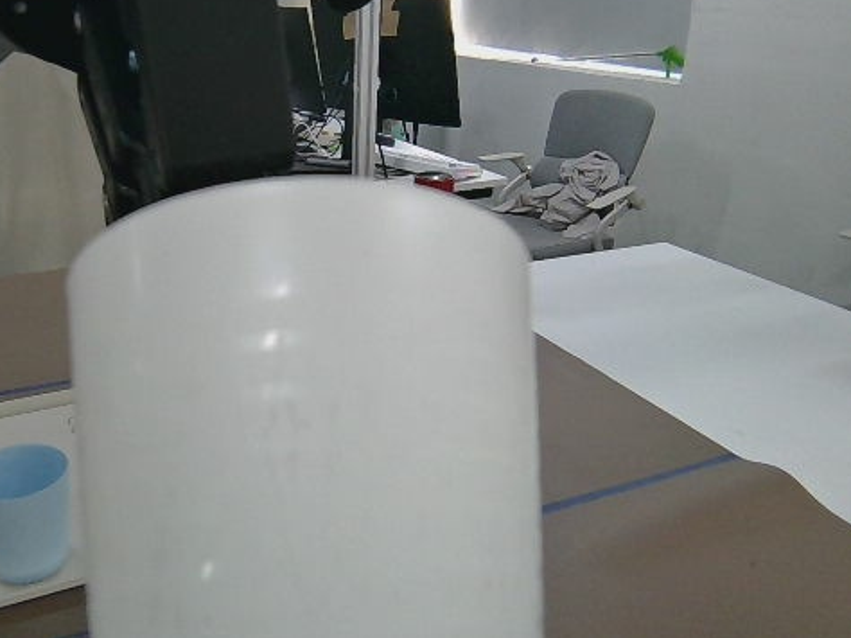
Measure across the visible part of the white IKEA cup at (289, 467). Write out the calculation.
Physical size ≈ 7.6 cm
Edges: (83, 477), (535, 457)
Size in pixels = √((535 - 83)² + (477 - 457)²) = 452 px
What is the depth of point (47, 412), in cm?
86.6
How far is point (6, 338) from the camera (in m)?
1.044
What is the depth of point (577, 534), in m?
0.679
